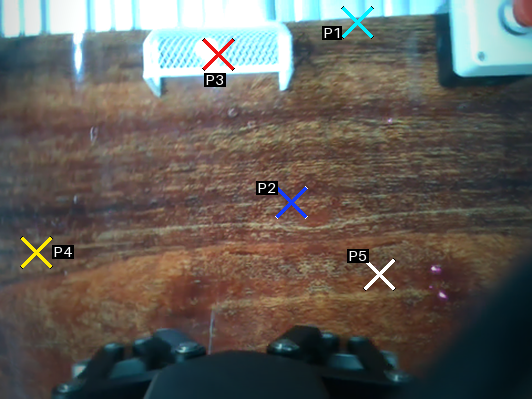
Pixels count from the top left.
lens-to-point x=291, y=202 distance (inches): 17.3
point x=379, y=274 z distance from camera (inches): 17.3
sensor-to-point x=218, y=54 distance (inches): 15.4
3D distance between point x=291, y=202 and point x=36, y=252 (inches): 8.8
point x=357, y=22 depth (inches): 17.7
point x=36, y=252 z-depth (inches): 16.7
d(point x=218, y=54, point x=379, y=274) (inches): 9.1
